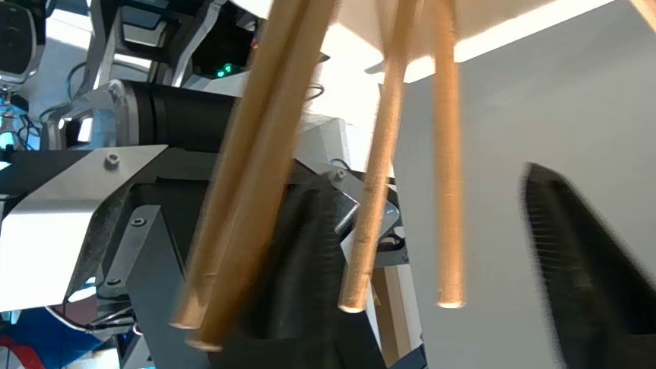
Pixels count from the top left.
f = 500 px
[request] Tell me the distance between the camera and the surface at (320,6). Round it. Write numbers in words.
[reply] Ten centimetres
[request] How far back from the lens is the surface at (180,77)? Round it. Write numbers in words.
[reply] Seventy-one centimetres
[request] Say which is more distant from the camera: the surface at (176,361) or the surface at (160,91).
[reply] The surface at (160,91)
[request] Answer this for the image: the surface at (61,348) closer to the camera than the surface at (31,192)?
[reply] No
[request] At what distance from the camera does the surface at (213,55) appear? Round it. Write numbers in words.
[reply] Seventy-five centimetres
